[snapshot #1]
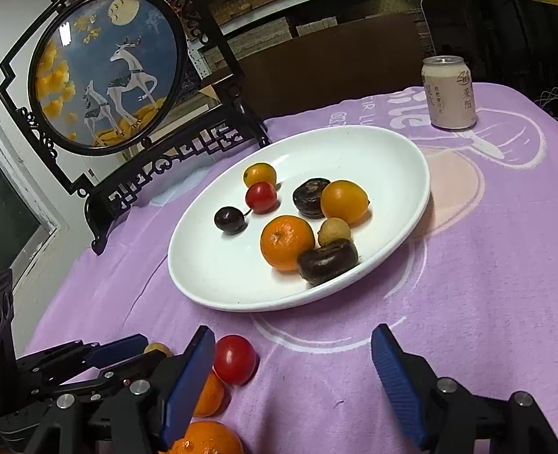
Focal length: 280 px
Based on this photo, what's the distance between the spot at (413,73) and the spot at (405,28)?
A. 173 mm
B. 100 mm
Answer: A
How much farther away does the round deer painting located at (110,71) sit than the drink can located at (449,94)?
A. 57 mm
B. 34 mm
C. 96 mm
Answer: C
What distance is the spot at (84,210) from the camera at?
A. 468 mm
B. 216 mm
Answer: A
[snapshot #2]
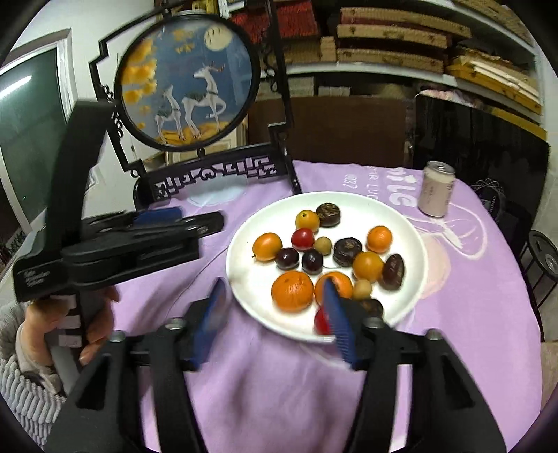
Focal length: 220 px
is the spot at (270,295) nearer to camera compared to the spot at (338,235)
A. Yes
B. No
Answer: A
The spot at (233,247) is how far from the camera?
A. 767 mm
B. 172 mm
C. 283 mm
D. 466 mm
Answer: C
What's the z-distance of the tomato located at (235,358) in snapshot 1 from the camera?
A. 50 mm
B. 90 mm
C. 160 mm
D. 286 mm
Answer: C
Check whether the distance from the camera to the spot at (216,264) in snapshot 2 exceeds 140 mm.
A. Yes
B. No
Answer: A
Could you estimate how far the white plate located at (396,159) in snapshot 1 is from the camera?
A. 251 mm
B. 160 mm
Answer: A
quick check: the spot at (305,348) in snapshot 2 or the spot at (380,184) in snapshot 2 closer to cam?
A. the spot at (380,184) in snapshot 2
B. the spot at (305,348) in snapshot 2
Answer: B
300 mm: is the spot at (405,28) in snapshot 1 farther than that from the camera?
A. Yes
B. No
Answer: A
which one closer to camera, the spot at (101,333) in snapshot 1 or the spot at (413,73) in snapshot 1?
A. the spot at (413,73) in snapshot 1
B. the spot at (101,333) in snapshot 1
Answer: B
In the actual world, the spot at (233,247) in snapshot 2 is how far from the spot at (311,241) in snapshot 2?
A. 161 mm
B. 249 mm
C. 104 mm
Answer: C
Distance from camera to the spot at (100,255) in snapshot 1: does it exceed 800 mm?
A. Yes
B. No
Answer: B
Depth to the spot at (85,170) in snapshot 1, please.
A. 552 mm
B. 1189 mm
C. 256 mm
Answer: B
